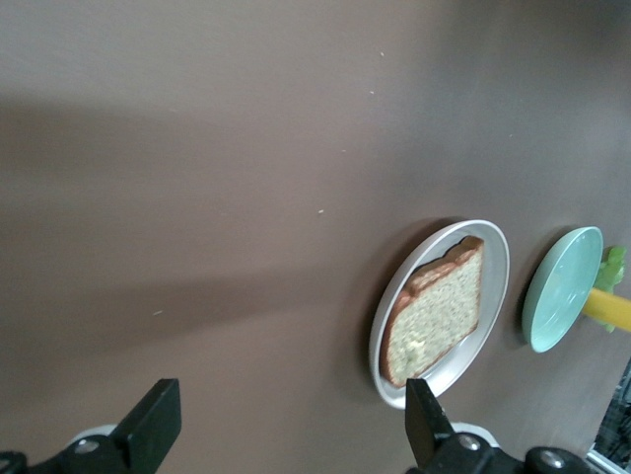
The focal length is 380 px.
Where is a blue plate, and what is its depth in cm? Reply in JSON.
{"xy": [564, 278], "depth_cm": 58.8}
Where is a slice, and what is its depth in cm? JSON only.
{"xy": [435, 313], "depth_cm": 36.0}
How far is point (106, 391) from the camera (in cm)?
21.7
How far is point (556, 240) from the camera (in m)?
0.536
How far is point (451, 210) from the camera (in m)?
0.359
